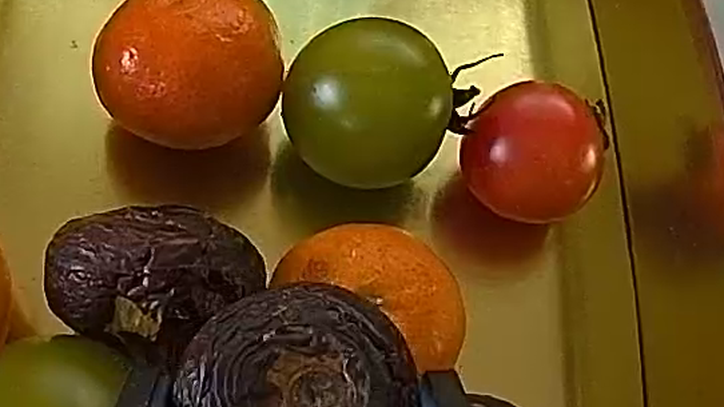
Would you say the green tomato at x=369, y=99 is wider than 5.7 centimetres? No.
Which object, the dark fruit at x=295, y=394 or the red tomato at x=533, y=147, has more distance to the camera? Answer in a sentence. The red tomato is deeper.
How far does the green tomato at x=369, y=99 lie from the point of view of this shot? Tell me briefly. Close to 16.3 centimetres.
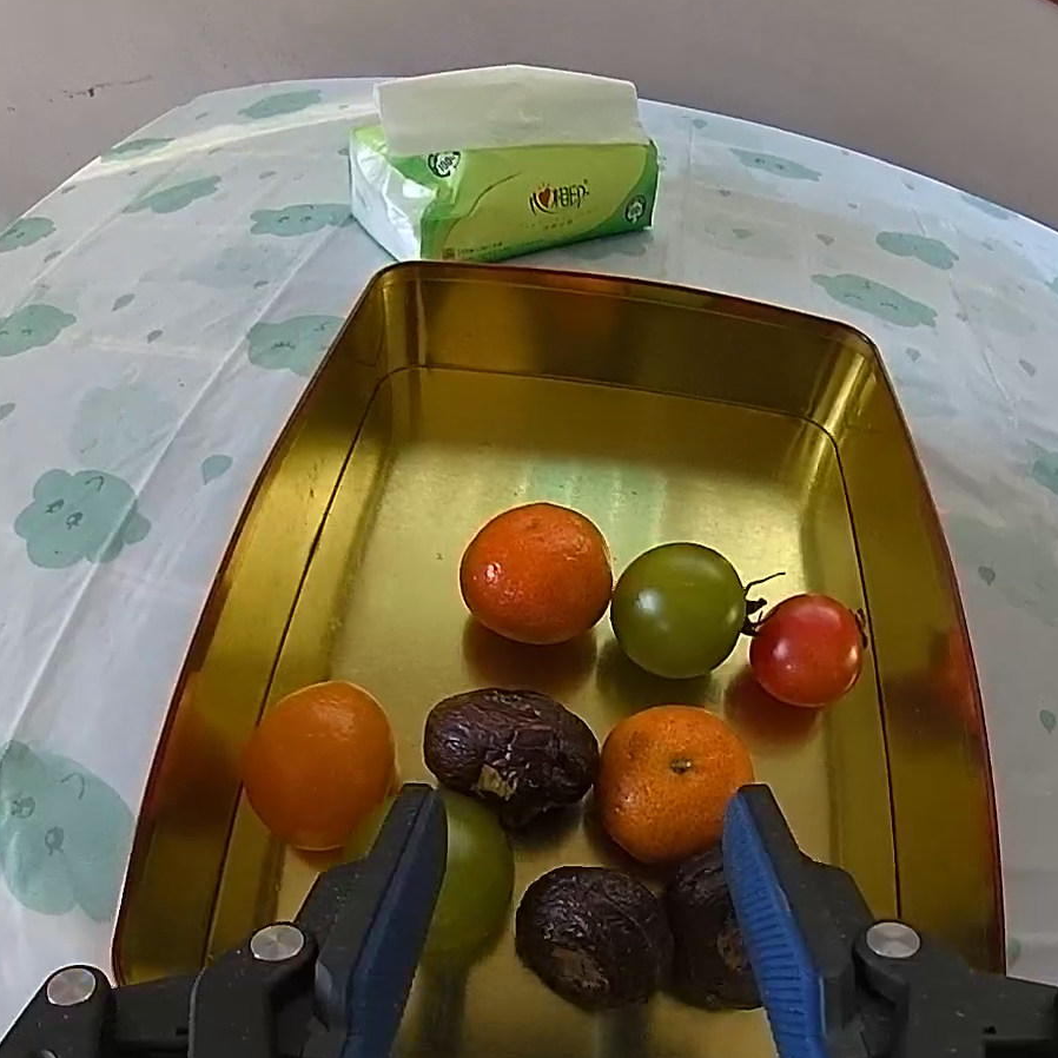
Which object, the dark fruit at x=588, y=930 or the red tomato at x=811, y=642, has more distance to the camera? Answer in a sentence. The red tomato is deeper.
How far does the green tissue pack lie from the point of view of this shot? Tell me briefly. Close to 27.3 centimetres.
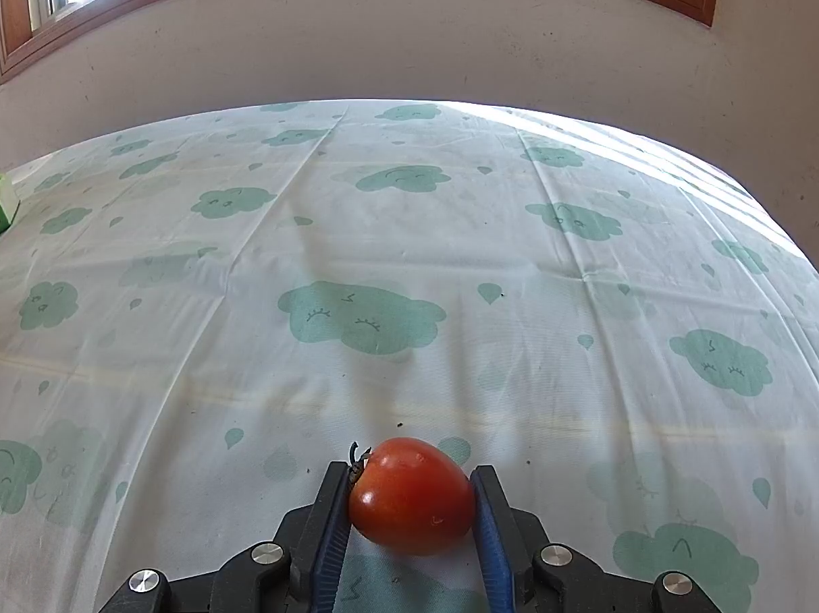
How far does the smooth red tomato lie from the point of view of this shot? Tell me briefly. Close to 9.9 centimetres.
